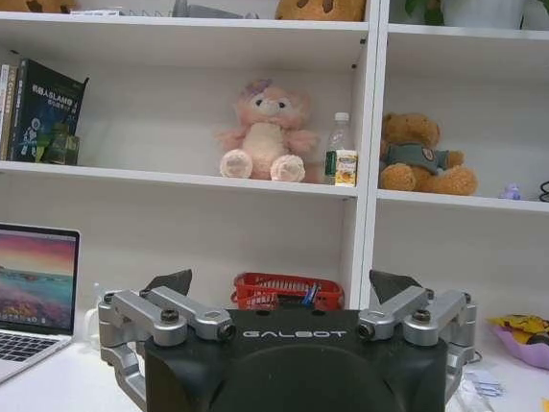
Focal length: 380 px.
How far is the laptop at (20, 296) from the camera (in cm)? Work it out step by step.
True size ≈ 26.7 cm
Opposite edges: (20, 226), (20, 372)
Size in pixels = 372 - 226 = 146 px
Depth = focal length × true size / size in pixels = 380 × 26.7 / 146 = 69.5 cm
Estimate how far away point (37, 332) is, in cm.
71.5
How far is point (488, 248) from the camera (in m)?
0.953
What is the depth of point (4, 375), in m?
0.559
